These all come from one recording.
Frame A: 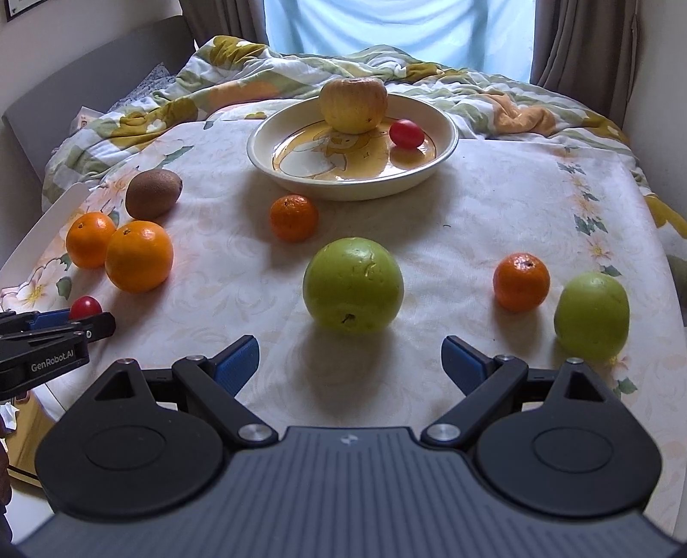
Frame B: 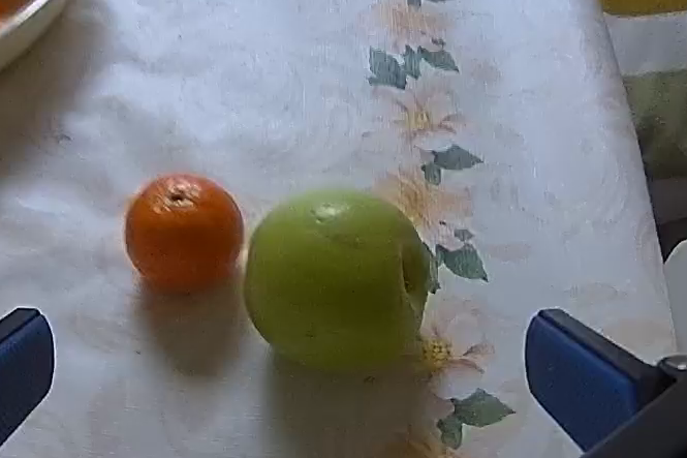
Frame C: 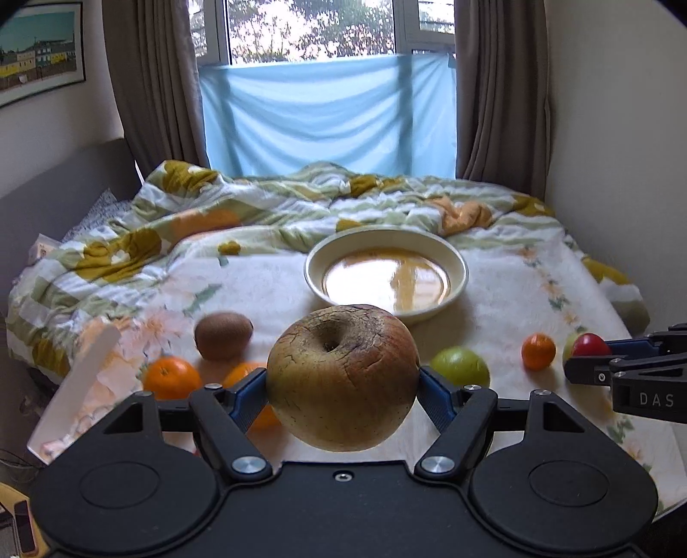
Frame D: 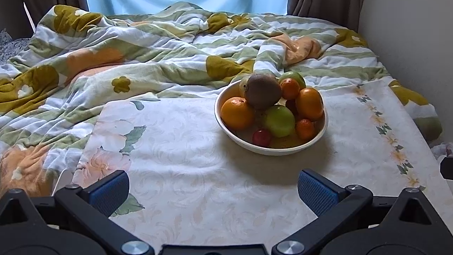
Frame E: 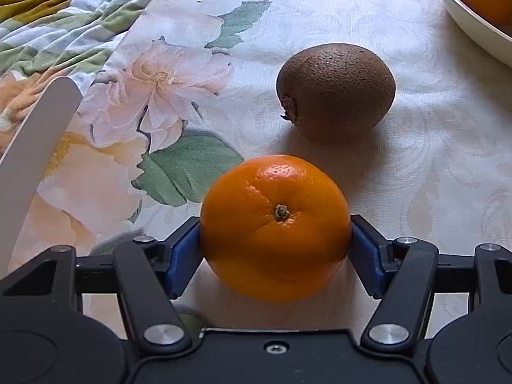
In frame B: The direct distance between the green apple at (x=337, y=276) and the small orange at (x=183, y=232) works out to 5.2 cm.
